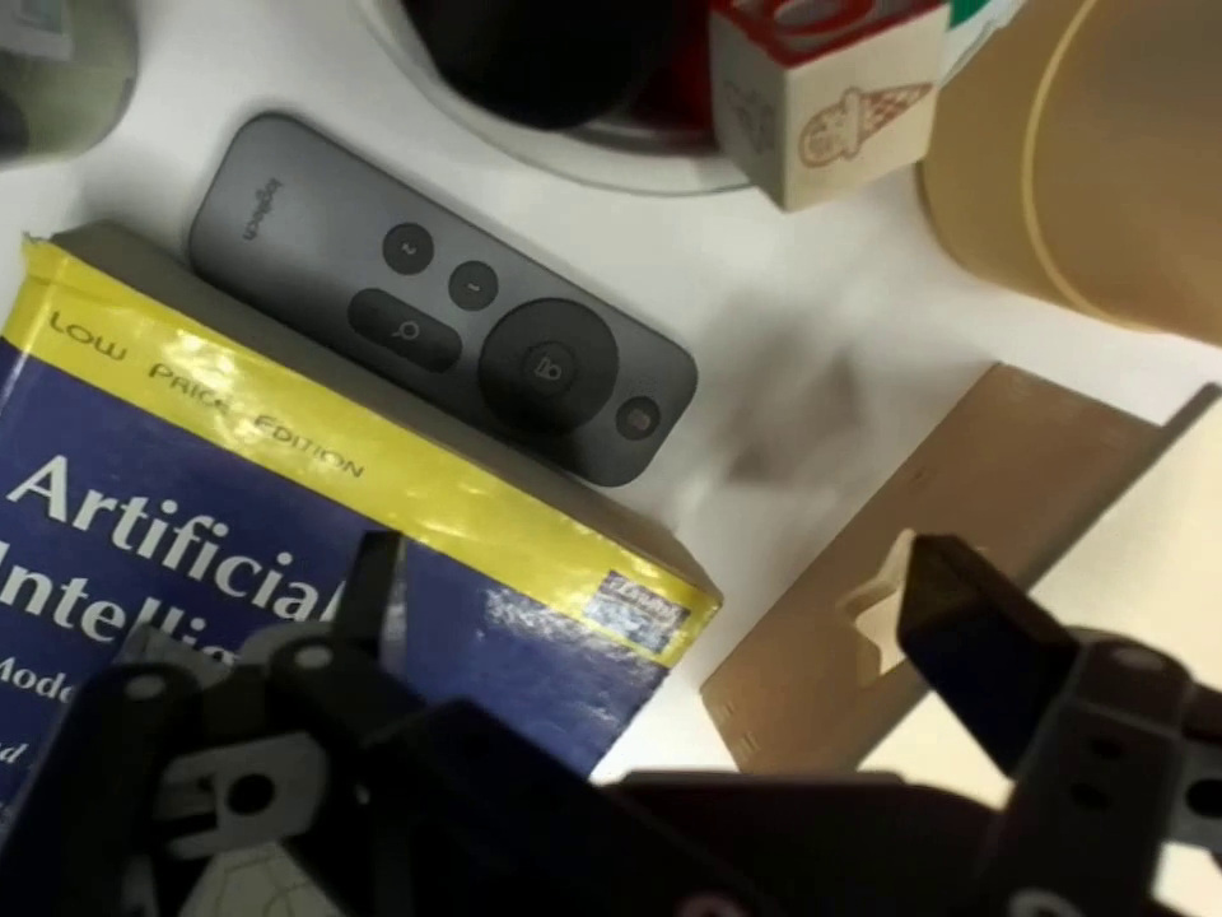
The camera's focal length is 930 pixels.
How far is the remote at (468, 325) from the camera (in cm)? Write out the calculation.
Actual span ≈ 13.9 cm
Edge pixels: (215, 179), (664, 438)
Span in pixels = √((664 − 215)² + (438 − 179)²) = 518 px
Depth = focal length × actual span ÷ span in pixels = 930 × 13.9 ÷ 518 = 25.0 cm
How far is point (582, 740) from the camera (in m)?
0.26
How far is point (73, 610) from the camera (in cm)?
22.8
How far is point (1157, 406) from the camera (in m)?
0.29
